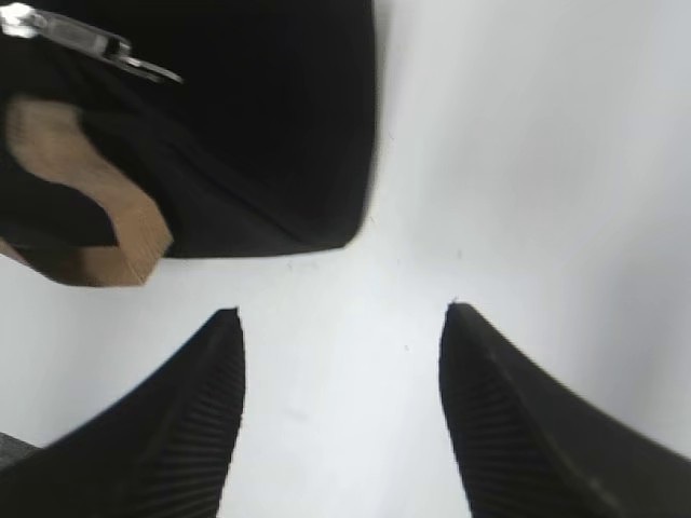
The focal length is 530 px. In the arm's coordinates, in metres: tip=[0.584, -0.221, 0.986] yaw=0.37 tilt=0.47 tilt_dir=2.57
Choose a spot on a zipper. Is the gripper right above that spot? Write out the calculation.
Zipper: at (27, 22)
Spot straight below the gripper: (430, 266)
Error right in the picture ≈ -0.101 m
Error up in the picture ≈ 0.088 m
Picture right, in the arm's axes = (cos(yaw), sin(yaw)) = (cos(0.37), sin(0.37)) = (0.932, 0.362)
Picture up, in the arm's axes = (-sin(yaw), cos(yaw)) = (-0.362, 0.932)
Move = error right × picture right + error up × picture up = -0.101 × (0.932, 0.362) + 0.088 × (-0.362, 0.932) = (-0.126, 0.045) m
Goal = tip + move = (0.584, -0.221) + (-0.126, 0.045) = (0.458, -0.176) m
Length of the move = √((-0.126)² + 0.045²) = 0.134 m
Lined up (within 0.02 m)? 0.134 ≥ 0.02, so no
